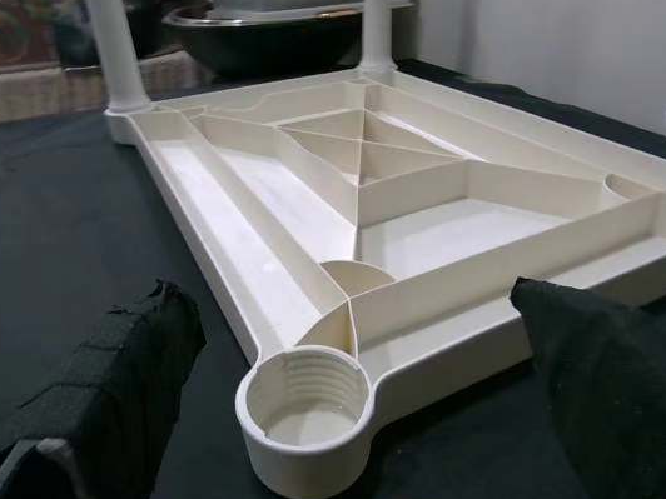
Q: How far from the camera would you say the socket located at (303, 404) is, in centimetres? Tell me briefly.
A: 20.3cm from the camera.
Q: How far from the camera would you say point (118, 241) is, in centimetres? Tell me briefly.
A: 35.7cm from the camera.
Q: How far from the camera would you say point (5, 298) is, in centimetres? Tell me briefly.
A: 30.2cm from the camera.
Q: How far from the camera would you say point (404, 405) is, in centimetres? Tell me briefly.
A: 20.3cm from the camera.
